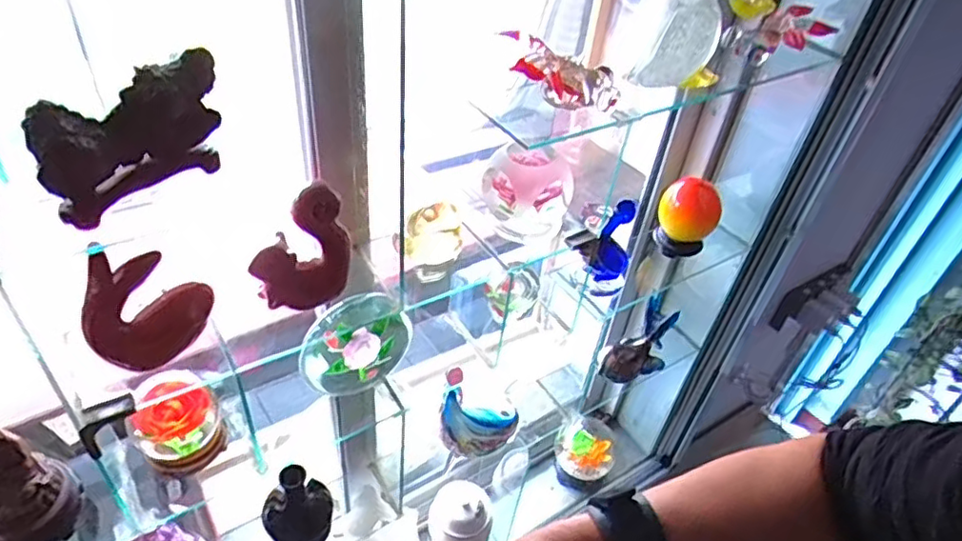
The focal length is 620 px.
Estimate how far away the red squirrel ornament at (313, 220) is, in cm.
50.6
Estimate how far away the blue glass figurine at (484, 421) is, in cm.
82.8
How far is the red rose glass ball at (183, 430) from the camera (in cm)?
55.4
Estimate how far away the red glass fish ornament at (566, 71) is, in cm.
53.3
